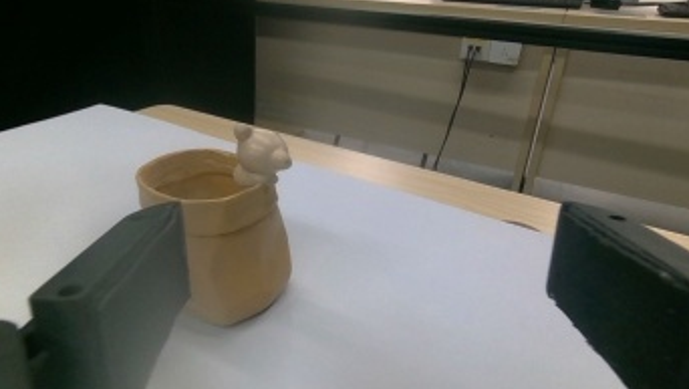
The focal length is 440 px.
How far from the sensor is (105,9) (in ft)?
3.62

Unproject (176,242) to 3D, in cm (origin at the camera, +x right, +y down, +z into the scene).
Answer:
(-3.5, 1.0, 8.9)

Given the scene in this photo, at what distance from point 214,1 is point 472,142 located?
3.049 feet

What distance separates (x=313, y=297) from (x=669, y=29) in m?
1.09

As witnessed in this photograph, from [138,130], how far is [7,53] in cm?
63.7

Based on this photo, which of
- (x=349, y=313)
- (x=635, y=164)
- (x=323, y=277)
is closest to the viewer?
(x=349, y=313)

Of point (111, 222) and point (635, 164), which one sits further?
point (635, 164)

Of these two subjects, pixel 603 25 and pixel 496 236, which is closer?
pixel 496 236

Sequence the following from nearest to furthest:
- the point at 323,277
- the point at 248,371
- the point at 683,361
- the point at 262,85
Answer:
1. the point at 683,361
2. the point at 248,371
3. the point at 323,277
4. the point at 262,85

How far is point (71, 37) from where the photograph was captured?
3.346 feet

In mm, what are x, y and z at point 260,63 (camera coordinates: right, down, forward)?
(-343, -536, 1781)

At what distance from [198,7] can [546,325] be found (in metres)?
1.32

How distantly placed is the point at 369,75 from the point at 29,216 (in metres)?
1.35

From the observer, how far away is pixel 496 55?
1317 millimetres

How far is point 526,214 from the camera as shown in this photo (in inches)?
15.96

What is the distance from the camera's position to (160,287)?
0.08 meters

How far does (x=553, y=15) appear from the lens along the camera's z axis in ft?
3.72

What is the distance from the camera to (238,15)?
130.4 centimetres

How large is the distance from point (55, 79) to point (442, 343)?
1.11 meters

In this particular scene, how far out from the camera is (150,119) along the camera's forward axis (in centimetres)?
53.7

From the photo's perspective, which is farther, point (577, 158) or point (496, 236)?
point (577, 158)

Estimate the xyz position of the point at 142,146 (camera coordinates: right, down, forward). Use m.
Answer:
(-0.219, -0.052, 0.464)

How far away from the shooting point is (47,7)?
3.131 feet
